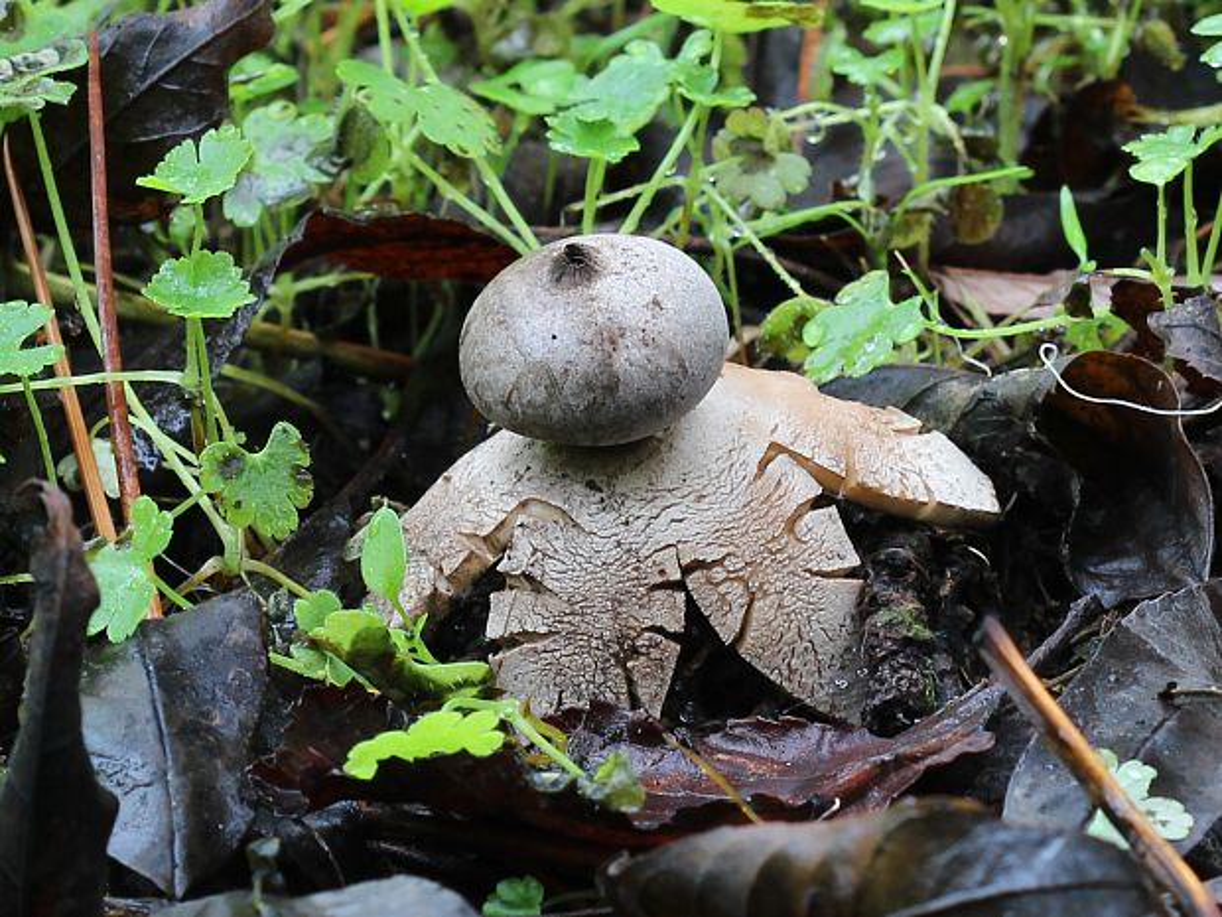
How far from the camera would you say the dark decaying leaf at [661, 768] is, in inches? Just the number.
8.8
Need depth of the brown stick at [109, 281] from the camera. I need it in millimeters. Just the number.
268
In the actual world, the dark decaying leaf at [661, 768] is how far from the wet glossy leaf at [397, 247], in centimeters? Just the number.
9.1
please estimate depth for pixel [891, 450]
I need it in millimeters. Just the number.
252
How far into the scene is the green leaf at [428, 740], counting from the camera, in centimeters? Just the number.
20.6
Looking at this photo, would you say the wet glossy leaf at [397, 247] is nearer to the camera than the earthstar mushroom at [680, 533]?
No.
